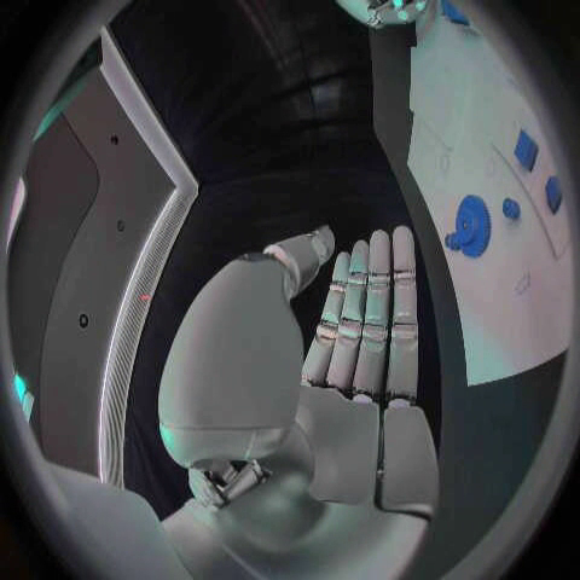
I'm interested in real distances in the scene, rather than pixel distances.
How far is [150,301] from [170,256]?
35.2 cm

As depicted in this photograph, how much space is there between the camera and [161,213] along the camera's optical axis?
1.157 metres

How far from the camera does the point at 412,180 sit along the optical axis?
294 mm

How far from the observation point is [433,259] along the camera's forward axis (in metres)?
0.250

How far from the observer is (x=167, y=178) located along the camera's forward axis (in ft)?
3.924

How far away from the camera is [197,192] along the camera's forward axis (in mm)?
1405

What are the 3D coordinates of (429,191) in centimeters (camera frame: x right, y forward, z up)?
(25.6, 22.1, 14.9)

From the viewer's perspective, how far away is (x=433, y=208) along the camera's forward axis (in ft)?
0.715

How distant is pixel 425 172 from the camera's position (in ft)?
0.722

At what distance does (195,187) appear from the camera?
1391mm

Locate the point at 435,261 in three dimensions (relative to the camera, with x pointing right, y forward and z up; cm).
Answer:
(27.5, 24.2, 4.5)

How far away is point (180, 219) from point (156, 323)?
2.612 ft

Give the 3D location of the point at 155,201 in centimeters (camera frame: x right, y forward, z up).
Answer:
(-127.3, 112.1, 66.8)

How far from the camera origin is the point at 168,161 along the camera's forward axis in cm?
118.5
